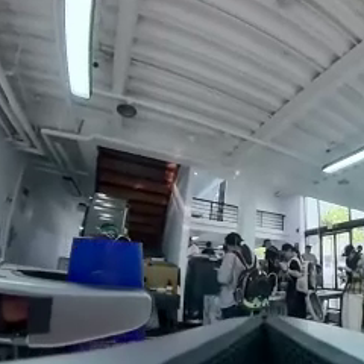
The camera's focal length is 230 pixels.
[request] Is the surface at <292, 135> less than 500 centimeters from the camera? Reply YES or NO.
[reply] YES
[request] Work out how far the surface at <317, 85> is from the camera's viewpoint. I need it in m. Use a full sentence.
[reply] The camera sees the surface at <317, 85> at a depth of 1.786 meters.
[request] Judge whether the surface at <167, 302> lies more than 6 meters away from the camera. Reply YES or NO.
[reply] NO
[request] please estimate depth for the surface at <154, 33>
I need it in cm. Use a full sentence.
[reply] The surface at <154, 33> is at a depth of 188.6 centimeters.
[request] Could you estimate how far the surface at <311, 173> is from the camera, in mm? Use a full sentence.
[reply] The z-distance from the camera to the surface at <311, 173> is 3683 millimeters.
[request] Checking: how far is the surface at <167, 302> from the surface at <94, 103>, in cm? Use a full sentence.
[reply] Between the surface at <167, 302> and the surface at <94, 103>, the distance is 262.5 centimeters.
